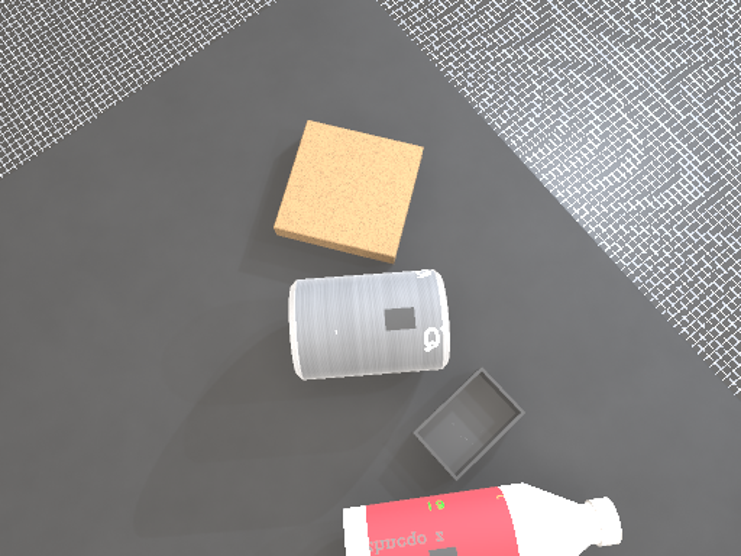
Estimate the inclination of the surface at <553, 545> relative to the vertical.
about 62°

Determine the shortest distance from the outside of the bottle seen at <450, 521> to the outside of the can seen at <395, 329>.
about 8.6 cm

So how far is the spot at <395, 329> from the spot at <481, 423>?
about 11.5 cm

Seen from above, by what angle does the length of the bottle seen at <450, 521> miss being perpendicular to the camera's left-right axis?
about 83°

